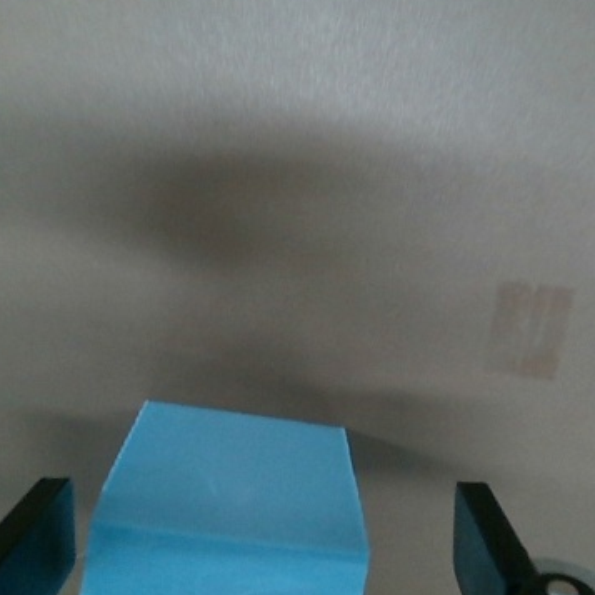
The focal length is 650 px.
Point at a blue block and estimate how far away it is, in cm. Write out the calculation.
Position in the image: (229, 524)
Edge pixels: (92, 521), (362, 521)
Span in the image = 362 - 92 = 270 px
Actual span ≈ 6.2 cm
Depth = focal length · actual span / span in the image = 650 · 6.2 / 270 = 14.9 cm
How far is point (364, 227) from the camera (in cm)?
18.0
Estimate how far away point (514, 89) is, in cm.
17.3
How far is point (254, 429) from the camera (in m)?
0.187
